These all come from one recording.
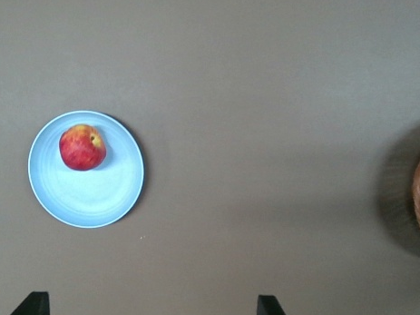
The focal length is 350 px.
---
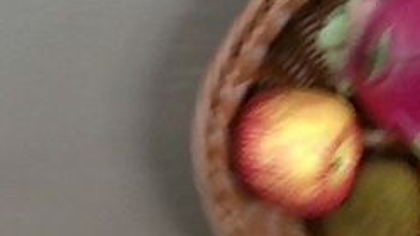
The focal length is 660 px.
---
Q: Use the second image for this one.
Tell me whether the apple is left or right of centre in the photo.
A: right
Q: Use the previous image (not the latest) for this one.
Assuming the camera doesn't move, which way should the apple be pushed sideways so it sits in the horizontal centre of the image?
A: right
